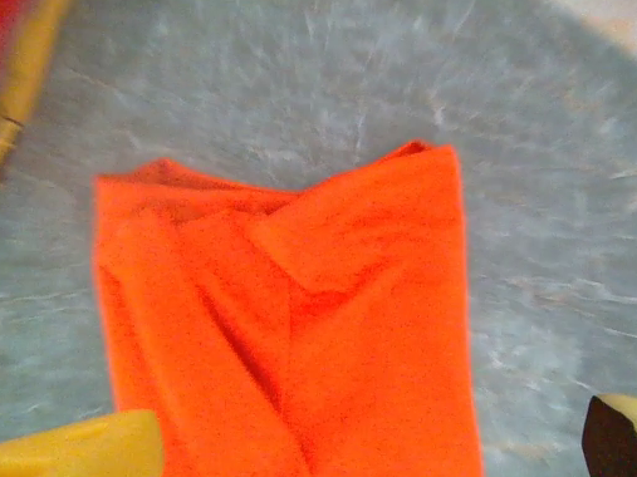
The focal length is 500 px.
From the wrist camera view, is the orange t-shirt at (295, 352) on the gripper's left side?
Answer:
yes
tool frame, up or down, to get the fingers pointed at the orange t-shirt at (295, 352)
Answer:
down
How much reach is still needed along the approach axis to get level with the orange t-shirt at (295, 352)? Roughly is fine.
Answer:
0.12 meters
